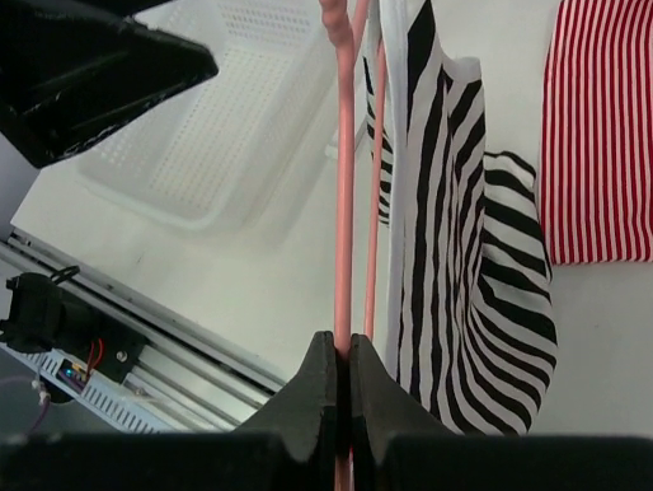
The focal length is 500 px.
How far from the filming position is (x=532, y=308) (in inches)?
20.23

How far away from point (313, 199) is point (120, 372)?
34.5cm

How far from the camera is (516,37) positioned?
640mm

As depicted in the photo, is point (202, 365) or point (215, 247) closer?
point (202, 365)

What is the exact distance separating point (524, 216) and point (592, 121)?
5.44 inches

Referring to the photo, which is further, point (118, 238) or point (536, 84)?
point (118, 238)

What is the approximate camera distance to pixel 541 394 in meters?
0.485

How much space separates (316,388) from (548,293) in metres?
0.487

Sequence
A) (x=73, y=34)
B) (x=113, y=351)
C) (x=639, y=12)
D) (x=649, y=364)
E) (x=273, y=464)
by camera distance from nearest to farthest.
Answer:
(x=273, y=464) < (x=73, y=34) < (x=649, y=364) < (x=639, y=12) < (x=113, y=351)

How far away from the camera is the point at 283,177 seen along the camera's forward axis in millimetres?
686

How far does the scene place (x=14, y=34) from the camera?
0.191 metres

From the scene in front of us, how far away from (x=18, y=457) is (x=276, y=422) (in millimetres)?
49

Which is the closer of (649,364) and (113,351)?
(649,364)

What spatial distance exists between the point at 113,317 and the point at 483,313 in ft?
1.630

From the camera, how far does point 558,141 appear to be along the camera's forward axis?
1.867 ft

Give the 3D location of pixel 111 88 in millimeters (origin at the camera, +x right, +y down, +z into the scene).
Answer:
(-90, -66, 216)

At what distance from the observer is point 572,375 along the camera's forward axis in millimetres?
489

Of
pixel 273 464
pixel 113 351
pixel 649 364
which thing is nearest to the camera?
pixel 273 464

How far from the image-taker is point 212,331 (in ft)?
2.117

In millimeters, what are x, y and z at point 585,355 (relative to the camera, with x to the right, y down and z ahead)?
(266, 113, 491)

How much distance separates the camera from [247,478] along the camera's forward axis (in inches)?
1.23

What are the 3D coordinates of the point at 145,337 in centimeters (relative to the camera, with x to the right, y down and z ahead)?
(-24.4, 12.5, 67.6)
